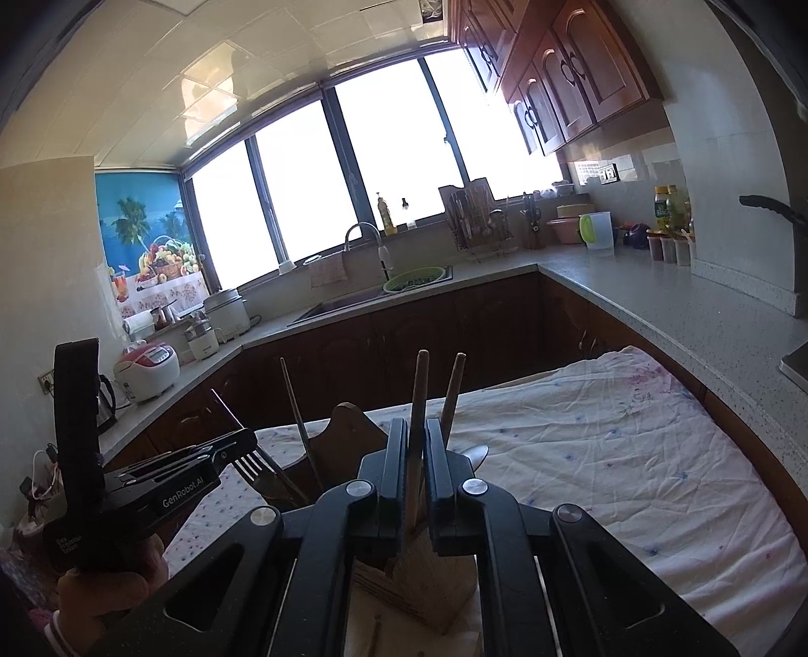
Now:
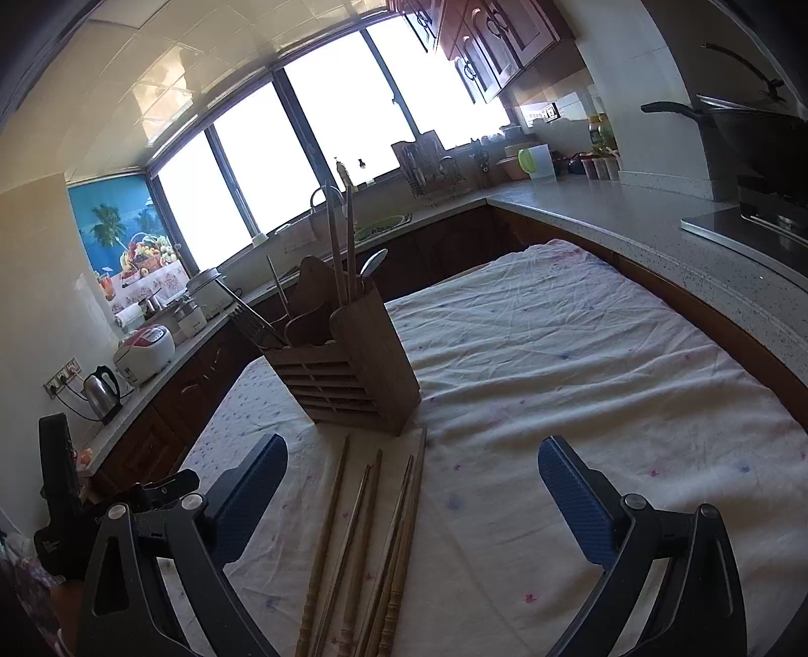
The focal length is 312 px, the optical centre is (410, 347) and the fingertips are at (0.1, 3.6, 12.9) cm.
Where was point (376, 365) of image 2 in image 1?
[438, 584]
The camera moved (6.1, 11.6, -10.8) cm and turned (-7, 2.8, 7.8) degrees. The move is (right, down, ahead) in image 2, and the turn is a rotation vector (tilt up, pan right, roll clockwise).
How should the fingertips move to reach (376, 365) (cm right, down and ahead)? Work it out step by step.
In image 1: (438, 584)
Lens distortion: too large to triangulate
Estimated depth ≈ 28.6 cm
Right of the camera = (x − centre x) × depth ÷ focal length = (376 − 410) × 28.6 ÷ 312 = -3.1 cm
Down from the camera = (y − centre y) × depth ÷ focal length = (365 − 347) × 28.6 ÷ 312 = 1.7 cm
From the fingertips = (right, down, depth) − fingertips = (-3.1, 1.7, 28.6) − (0.1, 3.6, 12.9) = (-3.2, -1.9, 15.7) cm
Would closing now pinch that exact spot? no
